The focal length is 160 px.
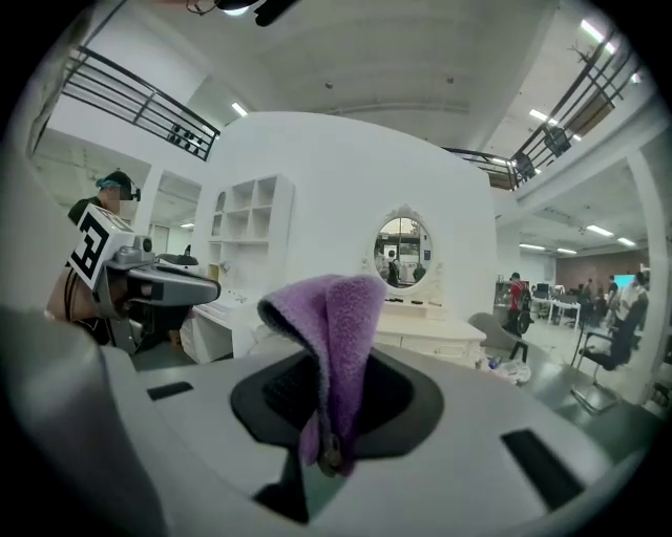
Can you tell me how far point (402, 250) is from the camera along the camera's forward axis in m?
1.200

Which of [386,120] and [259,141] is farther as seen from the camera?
[386,120]

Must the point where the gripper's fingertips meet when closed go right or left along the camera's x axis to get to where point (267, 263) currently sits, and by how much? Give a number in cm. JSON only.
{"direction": "left", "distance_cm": 61.5}

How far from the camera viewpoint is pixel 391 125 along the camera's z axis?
376.1cm

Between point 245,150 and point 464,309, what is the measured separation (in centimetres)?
320.3

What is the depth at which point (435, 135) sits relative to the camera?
3636mm

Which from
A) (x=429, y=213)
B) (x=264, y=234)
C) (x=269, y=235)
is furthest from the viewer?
(x=264, y=234)

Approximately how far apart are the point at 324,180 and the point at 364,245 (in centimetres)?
74.6

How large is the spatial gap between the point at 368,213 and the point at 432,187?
586 mm

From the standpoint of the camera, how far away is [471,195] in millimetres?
1041

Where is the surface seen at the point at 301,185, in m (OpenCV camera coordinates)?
(-0.403, -0.794, 1.479)

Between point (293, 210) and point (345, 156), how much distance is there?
28.92 inches

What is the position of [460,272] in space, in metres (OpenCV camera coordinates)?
(0.900, 0.067, 1.036)

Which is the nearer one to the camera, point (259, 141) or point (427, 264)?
point (427, 264)

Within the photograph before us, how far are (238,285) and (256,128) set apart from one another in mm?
2341

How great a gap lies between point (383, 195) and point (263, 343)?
1.539 meters

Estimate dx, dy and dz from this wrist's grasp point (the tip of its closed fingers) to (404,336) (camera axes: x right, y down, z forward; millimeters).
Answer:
(343, 337, 662)

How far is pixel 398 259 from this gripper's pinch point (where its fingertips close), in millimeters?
1190

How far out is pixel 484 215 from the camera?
3.309 ft

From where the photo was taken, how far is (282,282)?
145.5 centimetres

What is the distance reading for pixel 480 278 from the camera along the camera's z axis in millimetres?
991

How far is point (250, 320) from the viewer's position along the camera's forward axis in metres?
1.072

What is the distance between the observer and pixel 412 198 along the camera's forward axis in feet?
3.830

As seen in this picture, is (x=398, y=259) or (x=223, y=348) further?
(x=223, y=348)

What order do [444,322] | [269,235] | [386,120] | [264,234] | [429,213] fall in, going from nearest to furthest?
1. [444,322]
2. [429,213]
3. [269,235]
4. [264,234]
5. [386,120]

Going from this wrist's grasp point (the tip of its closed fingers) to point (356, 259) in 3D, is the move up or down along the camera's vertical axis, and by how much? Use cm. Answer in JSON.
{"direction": "up", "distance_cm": 8.4}

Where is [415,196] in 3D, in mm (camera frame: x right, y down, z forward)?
(596, -543, 1161)
